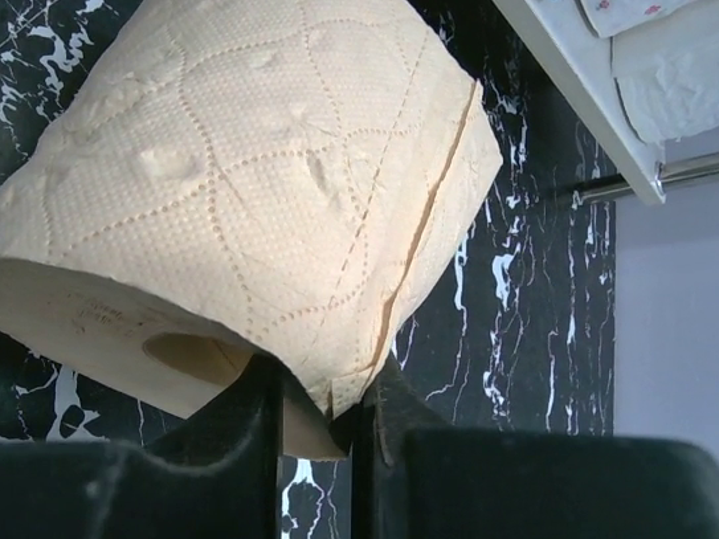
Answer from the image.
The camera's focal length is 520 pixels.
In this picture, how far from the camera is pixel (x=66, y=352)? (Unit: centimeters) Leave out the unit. 13.7
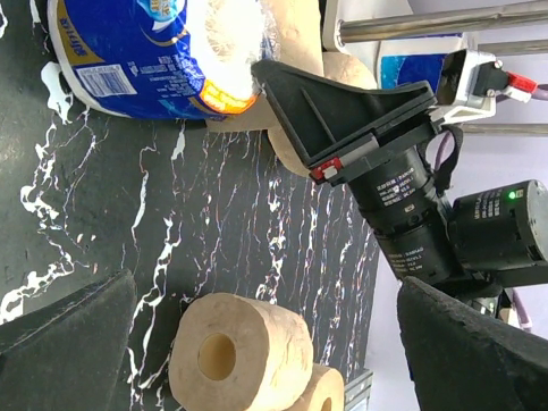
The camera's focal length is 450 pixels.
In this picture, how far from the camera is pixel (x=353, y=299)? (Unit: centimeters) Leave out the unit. 89.0
